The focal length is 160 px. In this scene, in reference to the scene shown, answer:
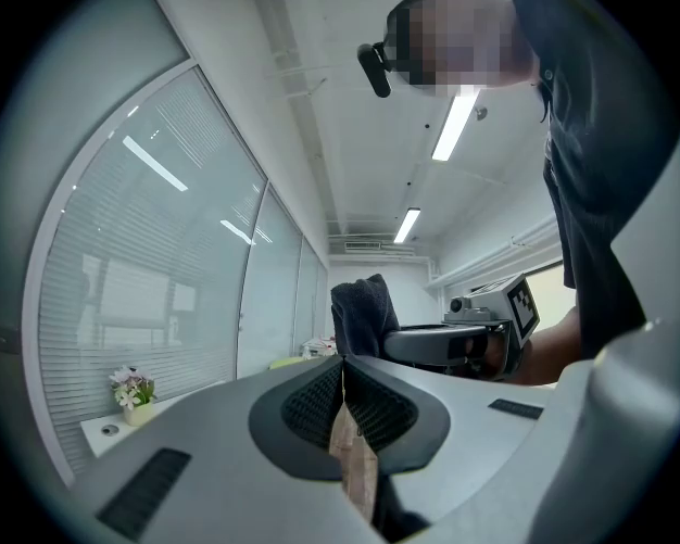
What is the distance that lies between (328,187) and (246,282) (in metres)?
2.279

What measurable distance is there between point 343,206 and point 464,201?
7.282 feet

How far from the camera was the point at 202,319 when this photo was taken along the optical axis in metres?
0.708

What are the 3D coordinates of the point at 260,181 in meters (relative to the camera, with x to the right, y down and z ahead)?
(-0.657, -0.745, 1.189)

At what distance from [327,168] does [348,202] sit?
0.831 m

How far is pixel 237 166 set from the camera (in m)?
0.911

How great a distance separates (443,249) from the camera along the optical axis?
3.514m

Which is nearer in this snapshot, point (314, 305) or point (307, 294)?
point (307, 294)

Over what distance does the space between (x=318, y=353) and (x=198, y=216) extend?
205.9 cm

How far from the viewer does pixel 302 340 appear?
217.3 centimetres

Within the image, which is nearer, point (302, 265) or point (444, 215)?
point (302, 265)

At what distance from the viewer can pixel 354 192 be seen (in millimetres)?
2720

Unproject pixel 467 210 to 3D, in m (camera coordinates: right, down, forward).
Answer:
(2.402, -1.188, 2.543)

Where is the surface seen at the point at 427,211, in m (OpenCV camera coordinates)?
(1.647, -1.161, 2.797)

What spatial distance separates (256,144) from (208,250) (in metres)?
0.932

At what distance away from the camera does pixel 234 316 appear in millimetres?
950

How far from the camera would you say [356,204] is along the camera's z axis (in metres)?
2.993

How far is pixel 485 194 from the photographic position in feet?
6.872

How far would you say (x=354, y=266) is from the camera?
3962mm

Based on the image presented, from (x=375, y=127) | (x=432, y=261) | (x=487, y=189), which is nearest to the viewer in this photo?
(x=375, y=127)

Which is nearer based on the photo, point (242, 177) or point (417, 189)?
point (242, 177)

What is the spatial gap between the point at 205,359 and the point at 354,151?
266.8 cm

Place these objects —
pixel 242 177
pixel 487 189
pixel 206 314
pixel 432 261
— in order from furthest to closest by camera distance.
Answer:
1. pixel 432 261
2. pixel 487 189
3. pixel 242 177
4. pixel 206 314
